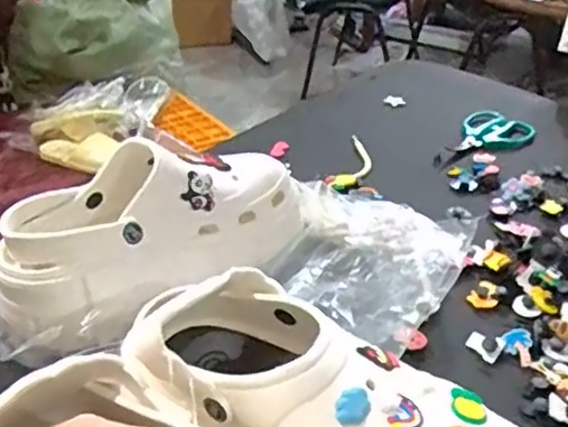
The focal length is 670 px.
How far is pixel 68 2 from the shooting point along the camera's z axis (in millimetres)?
1745

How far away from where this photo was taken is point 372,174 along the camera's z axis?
29.13 inches

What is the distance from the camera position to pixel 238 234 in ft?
1.78

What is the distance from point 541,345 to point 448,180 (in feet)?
0.88

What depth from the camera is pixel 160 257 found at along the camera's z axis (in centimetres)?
50.3

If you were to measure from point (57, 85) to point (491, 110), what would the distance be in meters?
1.17

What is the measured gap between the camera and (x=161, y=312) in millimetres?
365

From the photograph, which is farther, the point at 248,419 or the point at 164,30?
the point at 164,30

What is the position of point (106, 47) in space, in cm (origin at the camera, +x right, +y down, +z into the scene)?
(-45.9, -43.1, 177.2)

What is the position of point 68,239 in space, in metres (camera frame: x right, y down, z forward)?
(-0.150, 0.018, 0.476)

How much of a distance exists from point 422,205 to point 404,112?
0.23 meters

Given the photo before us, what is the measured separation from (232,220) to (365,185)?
22.3 centimetres

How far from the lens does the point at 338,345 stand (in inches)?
14.10

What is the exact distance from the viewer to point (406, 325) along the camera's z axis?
19.96 inches

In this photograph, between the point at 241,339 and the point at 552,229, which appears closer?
the point at 241,339

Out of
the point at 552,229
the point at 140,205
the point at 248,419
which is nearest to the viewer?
the point at 248,419

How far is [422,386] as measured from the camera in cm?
36.6

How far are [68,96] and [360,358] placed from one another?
149.3 cm

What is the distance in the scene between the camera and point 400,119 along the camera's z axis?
864 millimetres

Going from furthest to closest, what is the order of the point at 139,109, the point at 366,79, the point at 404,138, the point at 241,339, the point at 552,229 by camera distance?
the point at 139,109, the point at 366,79, the point at 404,138, the point at 552,229, the point at 241,339

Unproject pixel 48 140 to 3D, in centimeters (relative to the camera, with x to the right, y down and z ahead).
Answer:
(-52.6, -16.3, 152.8)

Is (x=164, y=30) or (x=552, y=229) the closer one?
(x=552, y=229)

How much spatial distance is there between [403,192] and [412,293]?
198mm
